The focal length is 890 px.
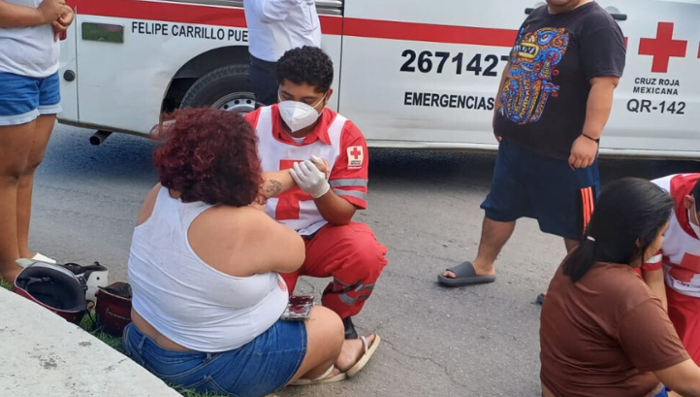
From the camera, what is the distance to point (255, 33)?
4.94 metres

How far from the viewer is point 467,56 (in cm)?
577

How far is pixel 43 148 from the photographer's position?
4.02 metres

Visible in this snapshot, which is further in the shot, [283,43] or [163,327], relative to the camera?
[283,43]

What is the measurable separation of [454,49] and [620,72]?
77.3 inches

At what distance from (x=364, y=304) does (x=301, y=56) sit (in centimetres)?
115

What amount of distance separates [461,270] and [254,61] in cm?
166

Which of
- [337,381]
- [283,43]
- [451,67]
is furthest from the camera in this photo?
[451,67]

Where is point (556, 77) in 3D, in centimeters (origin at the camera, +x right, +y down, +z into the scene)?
(96, -56, 407)

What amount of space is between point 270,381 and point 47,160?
4189 millimetres

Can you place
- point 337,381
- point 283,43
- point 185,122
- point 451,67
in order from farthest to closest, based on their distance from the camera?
1. point 451,67
2. point 283,43
3. point 337,381
4. point 185,122

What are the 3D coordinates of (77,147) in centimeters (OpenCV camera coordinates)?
(-213, -40, 712)

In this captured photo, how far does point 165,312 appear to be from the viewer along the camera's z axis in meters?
2.89

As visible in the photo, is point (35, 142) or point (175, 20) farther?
point (175, 20)

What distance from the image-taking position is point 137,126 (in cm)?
585

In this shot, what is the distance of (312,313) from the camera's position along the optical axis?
10.4 ft

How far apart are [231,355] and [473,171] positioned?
425 centimetres

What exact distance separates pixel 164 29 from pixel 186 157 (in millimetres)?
3167

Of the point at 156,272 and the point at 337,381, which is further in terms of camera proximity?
the point at 337,381

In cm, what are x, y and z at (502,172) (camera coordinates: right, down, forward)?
(77, -13, 446)

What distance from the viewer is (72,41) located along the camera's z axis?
570cm

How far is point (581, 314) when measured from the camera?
2.76 m

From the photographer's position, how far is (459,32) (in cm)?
572
